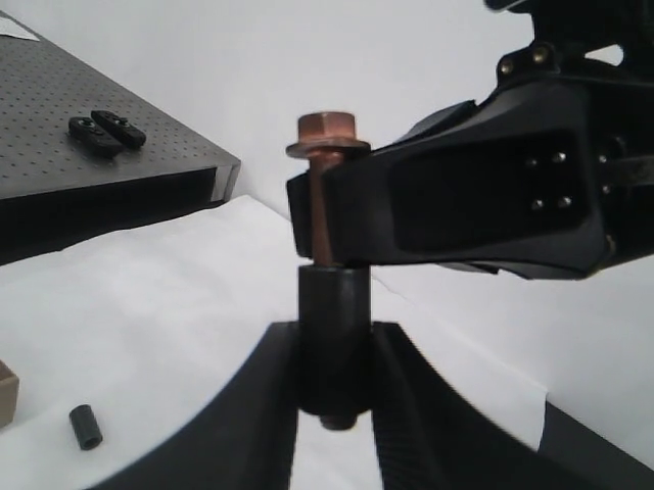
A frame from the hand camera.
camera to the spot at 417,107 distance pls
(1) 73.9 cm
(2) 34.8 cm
1
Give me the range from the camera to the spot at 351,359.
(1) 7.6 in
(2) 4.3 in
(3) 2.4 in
2
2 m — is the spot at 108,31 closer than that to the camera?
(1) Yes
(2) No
1
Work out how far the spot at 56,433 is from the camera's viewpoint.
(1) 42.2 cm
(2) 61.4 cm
1
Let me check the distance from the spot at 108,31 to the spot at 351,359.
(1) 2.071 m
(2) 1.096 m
2
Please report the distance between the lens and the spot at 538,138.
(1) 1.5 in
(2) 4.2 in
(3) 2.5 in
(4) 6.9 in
2
